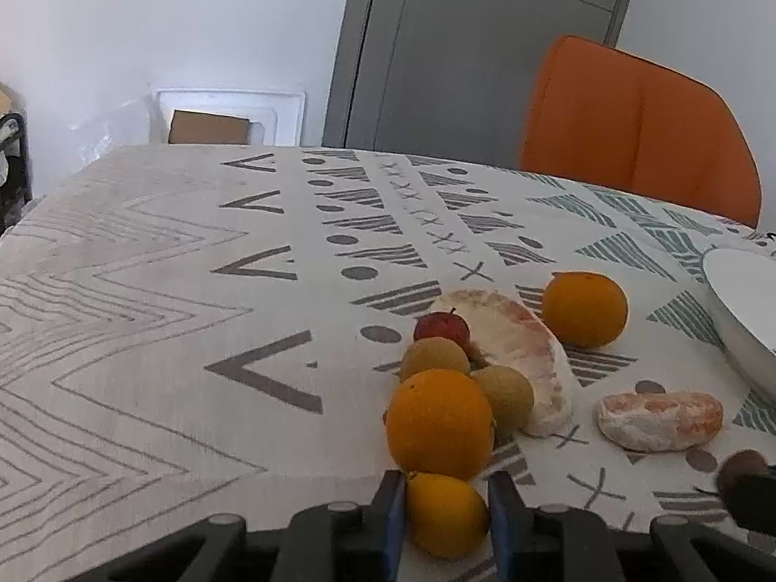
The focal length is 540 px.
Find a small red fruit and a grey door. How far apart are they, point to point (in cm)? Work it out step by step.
Small red fruit: at (443, 328), depth ~ 21.9 cm
Grey door: at (492, 2), depth ~ 138.0 cm
Gap in the image plane ~ 107.1 cm
Depth gap = 138.0 - 21.9 = 116.1 cm
Total distance = sqrt(gap in the image plane**2 + depth gap**2) = sqrt(107.1**2 + 116.1**2) = 158.0 cm
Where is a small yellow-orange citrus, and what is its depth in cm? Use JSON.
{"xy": [447, 517], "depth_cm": 12.9}
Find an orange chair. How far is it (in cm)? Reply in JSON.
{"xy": [637, 125], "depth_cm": 77.9}
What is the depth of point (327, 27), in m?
1.322
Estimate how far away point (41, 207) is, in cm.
26.9
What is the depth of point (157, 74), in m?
1.247
